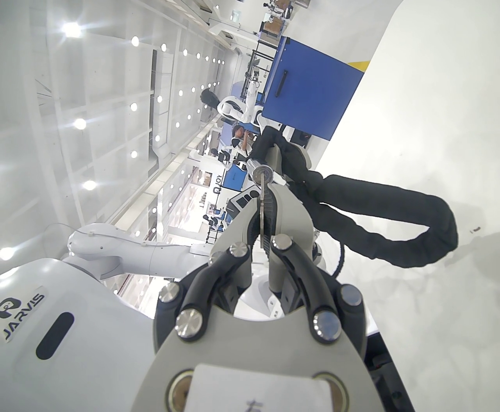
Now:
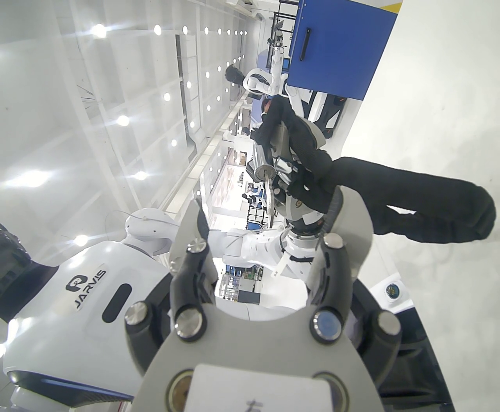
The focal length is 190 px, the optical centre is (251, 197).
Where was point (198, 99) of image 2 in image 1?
[167, 114]
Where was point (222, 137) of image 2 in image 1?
[187, 155]
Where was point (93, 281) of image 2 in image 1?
[28, 307]
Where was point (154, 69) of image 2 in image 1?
[125, 77]
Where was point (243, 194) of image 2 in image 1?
[204, 215]
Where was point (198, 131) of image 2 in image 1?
[163, 146]
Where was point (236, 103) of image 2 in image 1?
[206, 124]
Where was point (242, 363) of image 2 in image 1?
on the gripper
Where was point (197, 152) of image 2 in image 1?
[159, 167]
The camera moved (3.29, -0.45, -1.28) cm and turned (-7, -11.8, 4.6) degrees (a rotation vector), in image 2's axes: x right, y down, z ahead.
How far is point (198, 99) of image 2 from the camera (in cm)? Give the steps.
In image 1: (167, 114)
Lens distortion: small
Corrected for the turn = (167, 114) rotated by (7, 11.8, -4.6) degrees = (200, 97)
Parallax in x = 200 - 198 = 2 px, too small to triangulate
Estimated depth: about 524.8 cm
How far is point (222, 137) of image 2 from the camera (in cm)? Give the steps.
In image 1: (187, 155)
Lens distortion: small
Corrected for the turn = (187, 155) rotated by (7, 11.8, -4.6) degrees = (223, 136)
Parallax in x = 223 - 222 = 1 px, too small to triangulate
Estimated depth: about 583.9 cm
